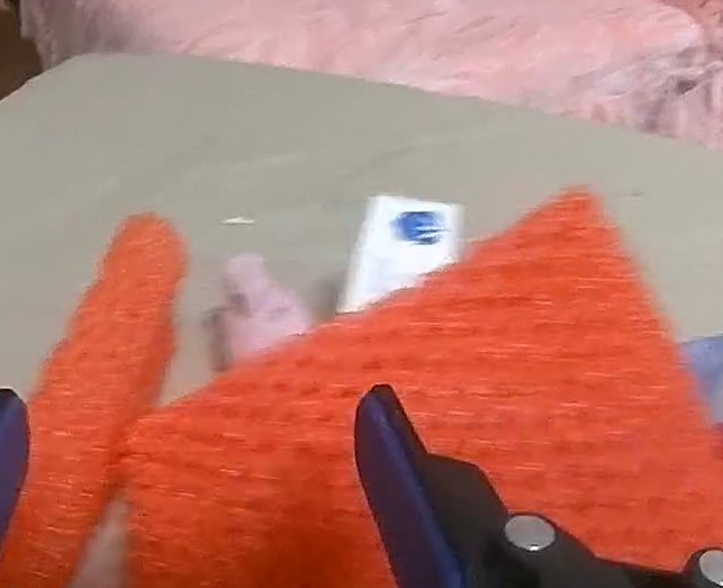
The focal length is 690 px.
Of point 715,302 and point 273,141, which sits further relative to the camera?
point 273,141

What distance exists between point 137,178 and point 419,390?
0.255m

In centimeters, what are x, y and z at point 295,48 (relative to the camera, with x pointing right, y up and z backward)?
(-5.5, 22.0, -59.5)

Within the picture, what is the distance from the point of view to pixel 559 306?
14.8cm

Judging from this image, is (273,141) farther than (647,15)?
No

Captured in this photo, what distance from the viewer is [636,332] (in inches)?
5.67

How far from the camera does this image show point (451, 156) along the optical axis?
36.8 cm

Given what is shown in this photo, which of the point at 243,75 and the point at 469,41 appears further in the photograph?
the point at 469,41

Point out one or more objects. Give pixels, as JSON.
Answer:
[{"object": "orange foam net", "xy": [348, 466]}]

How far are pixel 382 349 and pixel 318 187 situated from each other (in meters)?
0.203

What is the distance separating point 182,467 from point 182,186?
0.695 ft

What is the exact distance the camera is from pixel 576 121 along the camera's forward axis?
0.399m

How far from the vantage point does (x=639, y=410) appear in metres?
0.140

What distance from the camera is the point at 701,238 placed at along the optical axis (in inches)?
12.55

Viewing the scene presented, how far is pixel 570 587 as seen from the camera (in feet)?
0.241

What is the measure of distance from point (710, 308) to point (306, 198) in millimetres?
201

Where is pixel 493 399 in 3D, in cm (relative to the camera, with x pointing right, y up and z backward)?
(2.9, -2.3, -14.5)

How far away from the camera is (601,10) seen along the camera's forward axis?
723 mm
